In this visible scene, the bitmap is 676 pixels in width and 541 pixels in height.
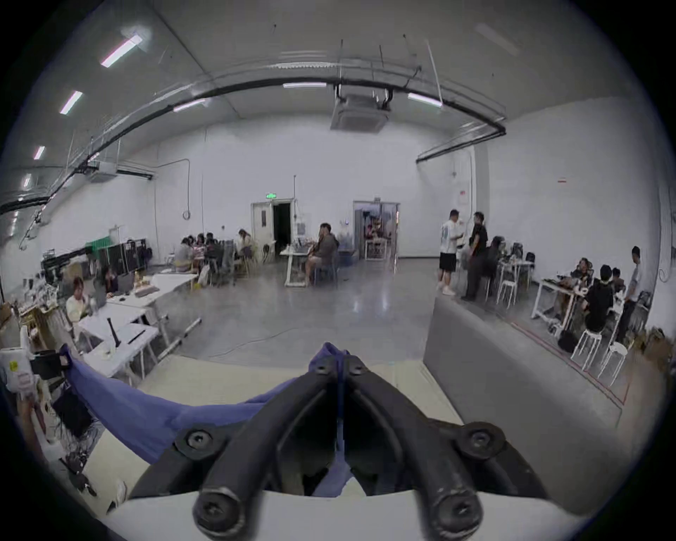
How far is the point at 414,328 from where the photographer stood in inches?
103.00

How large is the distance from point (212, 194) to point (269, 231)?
257.8cm

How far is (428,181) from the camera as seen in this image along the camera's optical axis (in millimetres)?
6663

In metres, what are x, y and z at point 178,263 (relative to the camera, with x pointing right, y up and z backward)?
(-3.575, 0.149, -3.575)

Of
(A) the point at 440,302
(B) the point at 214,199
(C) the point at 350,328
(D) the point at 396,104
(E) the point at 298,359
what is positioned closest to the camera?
(A) the point at 440,302

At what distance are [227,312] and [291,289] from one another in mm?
1486

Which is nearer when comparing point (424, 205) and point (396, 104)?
point (396, 104)

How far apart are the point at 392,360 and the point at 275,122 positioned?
7.647 meters

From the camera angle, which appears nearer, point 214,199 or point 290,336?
point 290,336

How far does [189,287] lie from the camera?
160.49 inches

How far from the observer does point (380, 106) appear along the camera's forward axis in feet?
8.483

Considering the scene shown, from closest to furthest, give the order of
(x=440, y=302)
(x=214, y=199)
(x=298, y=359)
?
(x=440, y=302) < (x=298, y=359) < (x=214, y=199)

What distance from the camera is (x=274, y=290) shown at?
406.7cm

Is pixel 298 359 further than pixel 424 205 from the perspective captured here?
No

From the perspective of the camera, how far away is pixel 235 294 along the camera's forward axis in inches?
149.30

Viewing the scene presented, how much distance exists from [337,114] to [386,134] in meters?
4.349

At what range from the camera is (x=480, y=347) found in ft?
2.300

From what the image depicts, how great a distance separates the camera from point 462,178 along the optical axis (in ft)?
20.090

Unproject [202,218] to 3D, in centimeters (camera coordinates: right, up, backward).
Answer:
(-485.1, 187.2, -599.8)

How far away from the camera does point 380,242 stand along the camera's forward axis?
7124mm

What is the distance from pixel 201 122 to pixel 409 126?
7.683 meters

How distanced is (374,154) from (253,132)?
437.4 centimetres

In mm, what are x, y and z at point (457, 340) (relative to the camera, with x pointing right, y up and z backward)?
(618, -361, -872)
